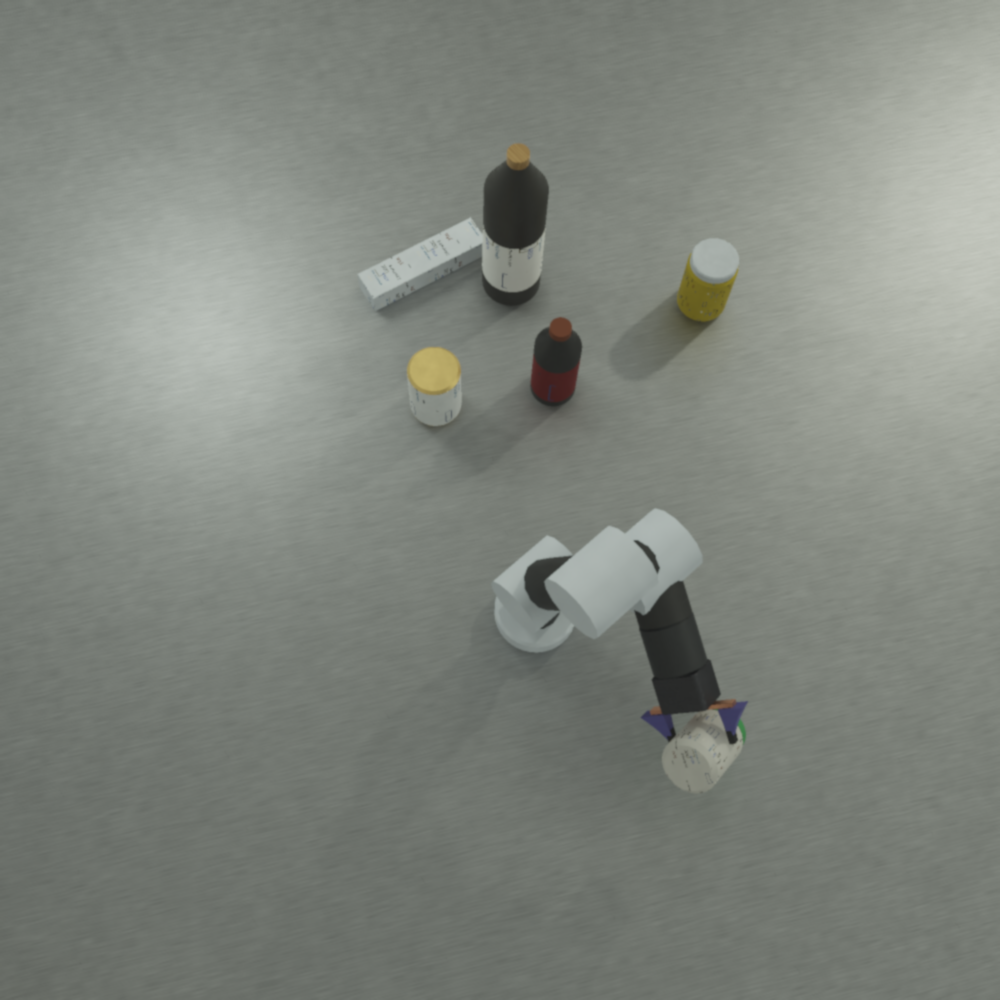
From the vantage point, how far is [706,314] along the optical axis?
184.5 cm

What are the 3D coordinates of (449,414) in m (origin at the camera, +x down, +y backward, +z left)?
(-0.121, -1.772, 0.072)

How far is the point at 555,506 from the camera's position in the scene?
5.768ft

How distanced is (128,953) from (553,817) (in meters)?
0.55

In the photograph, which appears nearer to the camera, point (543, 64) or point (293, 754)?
point (293, 754)

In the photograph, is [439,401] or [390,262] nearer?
[439,401]

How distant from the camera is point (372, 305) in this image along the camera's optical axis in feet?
6.10

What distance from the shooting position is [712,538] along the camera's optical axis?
1.75m

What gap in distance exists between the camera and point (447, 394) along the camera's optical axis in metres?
1.71

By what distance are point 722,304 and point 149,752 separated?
1.02 m

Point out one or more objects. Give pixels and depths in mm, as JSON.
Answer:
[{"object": "jar", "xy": [701, 752], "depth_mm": 1409}]

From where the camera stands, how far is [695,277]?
5.829ft

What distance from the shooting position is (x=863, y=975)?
154.3cm

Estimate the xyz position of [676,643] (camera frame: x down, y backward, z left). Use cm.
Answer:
(16.3, -141.5, -20.0)

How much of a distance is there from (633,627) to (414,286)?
23.84 inches

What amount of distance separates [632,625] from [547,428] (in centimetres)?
31.3

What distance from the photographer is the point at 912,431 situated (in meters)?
1.81

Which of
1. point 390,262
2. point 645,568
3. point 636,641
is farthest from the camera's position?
point 390,262
